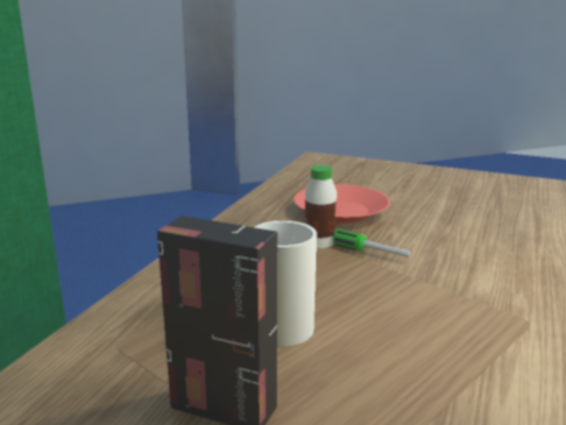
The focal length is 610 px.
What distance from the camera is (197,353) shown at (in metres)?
0.504

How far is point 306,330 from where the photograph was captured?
2.093 ft

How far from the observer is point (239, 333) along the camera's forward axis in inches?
18.88

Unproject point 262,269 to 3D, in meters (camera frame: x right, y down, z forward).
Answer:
(-0.015, 0.043, 0.461)

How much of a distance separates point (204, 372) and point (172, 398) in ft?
0.164

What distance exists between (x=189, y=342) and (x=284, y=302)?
13.7 centimetres

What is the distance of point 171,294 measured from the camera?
49.3 centimetres

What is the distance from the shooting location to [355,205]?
1.021m

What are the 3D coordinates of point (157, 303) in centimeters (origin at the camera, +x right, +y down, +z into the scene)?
(-14.7, 10.7, 71.6)

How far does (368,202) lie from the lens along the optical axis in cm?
102.2

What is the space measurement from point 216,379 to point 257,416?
1.83 inches

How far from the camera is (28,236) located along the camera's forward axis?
1.866 m

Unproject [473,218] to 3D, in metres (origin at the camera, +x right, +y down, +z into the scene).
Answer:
(0.309, 0.010, 0.980)

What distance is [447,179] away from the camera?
3.838 feet

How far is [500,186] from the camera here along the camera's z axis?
113.2 cm
